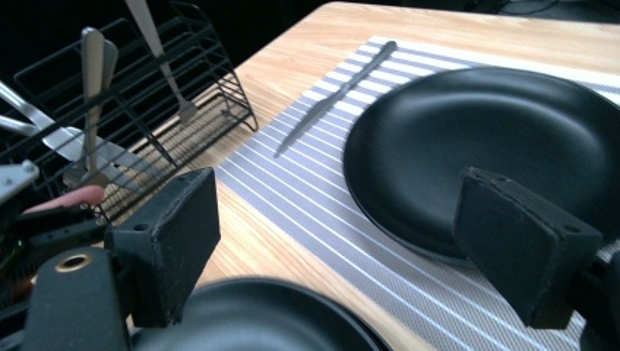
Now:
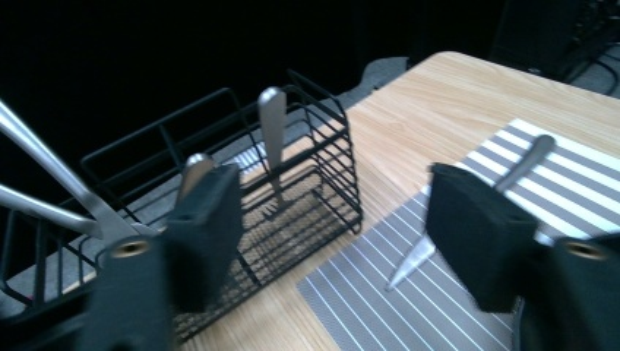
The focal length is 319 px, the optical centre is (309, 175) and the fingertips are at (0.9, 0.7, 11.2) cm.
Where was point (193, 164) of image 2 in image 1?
[86, 34]
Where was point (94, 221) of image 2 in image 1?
[33, 126]
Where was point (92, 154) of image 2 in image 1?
[22, 71]
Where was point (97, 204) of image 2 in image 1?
[33, 112]
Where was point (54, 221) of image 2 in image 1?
[0, 127]
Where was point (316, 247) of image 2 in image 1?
[216, 139]
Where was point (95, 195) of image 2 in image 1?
[32, 106]
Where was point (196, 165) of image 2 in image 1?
[89, 36]
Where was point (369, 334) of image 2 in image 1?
[264, 186]
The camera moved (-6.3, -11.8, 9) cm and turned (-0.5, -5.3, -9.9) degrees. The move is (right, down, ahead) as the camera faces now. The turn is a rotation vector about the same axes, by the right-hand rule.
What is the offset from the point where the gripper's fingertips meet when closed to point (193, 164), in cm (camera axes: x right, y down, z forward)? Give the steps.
Match in image 1: (86, 34)
Lens distortion: small
Without the rotation = (86, 34) rotated by (0.5, 5.3, 9.9) degrees = (152, 6)
Shift in y = 6 - 164 = -158 px
Pixels from centre = 6 - 175 = -169 px
Depth = (focal length * move down - pixels from centre * move ahead) / shift = (319 * (-11.8) - (-169) * 9) / (-158) = (-3764.2 - (-1521)) / (-158) = -2243.2 / (-158) = 14.2 cm
Right of the camera = (x - centre x) * depth / focal length = (193 - 309) * 14.2 / 319 = -5.2 cm
Down from the camera = (y - centre y) * depth / focal length = (164 - 175) * 14.2 / 319 = -0.5 cm
Offset = (right, down, depth) - fingertips = (-5.2, -0.5, 14.2) - (0.9, 0.7, 11.2) = (-6.1, -1.2, 3.0) cm
If I closed now, would that point be between the fingertips? no
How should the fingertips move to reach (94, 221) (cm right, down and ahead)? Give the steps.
Match in image 1: (33, 126)
Lens distortion: small
Without the rotation = (33, 126) rotated by (0.5, 5.3, 9.9) degrees = (92, 85)
Shift in y = 85 - 221 = -136 px
Pixels from centre = 85 - 175 = -90 px
Depth = (focal length * move down - pixels from centre * move ahead) / shift = (319 * (-11.8) - (-90) * 9) / (-136) = (-3764.2 - (-810)) / (-136) = -2954.2 / (-136) = 21.7 cm
Right of the camera: about -14.8 cm
Down from the camera: about 3.2 cm
Offset = (right, down, depth) - fingertips = (-14.8, 3.2, 21.7) - (0.9, 0.7, 11.2) = (-15.7, 2.5, 10.5) cm
If I closed now, would that point be between the fingertips? no
